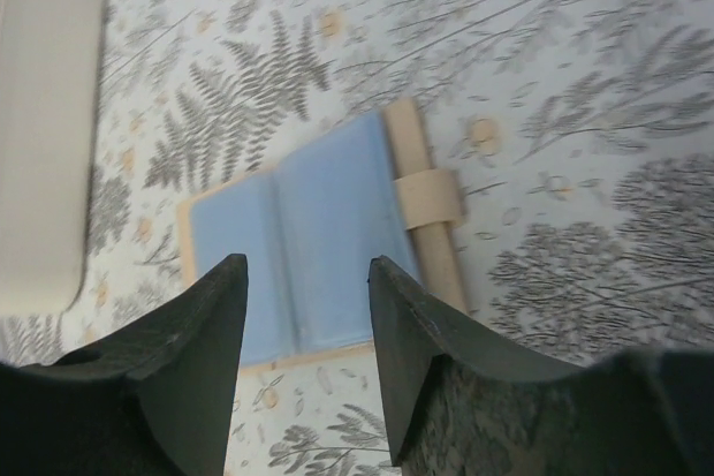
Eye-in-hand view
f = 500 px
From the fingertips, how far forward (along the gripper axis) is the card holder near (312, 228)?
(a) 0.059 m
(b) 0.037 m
a
